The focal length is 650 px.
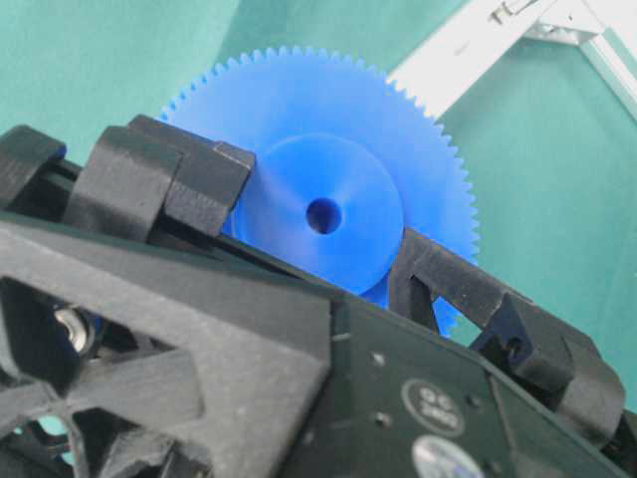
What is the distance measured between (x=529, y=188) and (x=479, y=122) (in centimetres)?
3.7

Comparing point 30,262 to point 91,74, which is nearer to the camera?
point 30,262

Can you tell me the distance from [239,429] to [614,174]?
25.0 centimetres

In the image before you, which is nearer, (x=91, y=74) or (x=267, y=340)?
(x=267, y=340)

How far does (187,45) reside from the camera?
0.953 feet

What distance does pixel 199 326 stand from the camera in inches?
3.74

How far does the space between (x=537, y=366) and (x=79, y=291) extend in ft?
0.290

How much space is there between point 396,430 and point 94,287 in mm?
49

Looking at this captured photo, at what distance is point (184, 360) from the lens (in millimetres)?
96

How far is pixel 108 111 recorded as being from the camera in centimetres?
29.0

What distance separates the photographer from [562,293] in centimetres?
28.3

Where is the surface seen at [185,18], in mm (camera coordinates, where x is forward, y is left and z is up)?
(290, 58, 103)

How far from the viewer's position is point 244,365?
9.3 centimetres

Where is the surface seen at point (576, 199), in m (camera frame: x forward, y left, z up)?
(0.286, -0.116, 0.021)

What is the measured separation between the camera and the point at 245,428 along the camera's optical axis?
91mm

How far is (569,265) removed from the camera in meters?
0.284

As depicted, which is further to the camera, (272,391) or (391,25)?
(391,25)

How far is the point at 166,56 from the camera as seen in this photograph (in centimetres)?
29.1

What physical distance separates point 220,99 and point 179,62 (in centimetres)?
12.9

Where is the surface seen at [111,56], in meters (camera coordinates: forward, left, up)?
(0.292, 0.091, 0.087)
